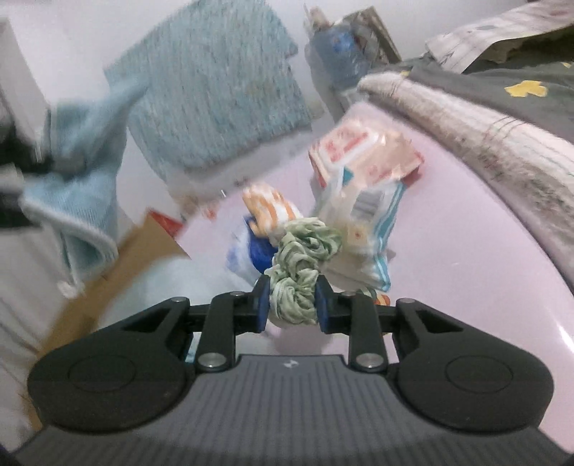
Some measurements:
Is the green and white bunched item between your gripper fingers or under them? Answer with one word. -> Between
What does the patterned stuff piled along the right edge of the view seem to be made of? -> It seems to be made of fabric.
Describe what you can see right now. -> Black gripper fingers hold a bunched green and white item above a pale surface, with clear plastic bags and patterned fabrics behind it.
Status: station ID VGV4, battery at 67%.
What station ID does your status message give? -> Station ID VGV4
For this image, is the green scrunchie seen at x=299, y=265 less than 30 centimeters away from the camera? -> yes
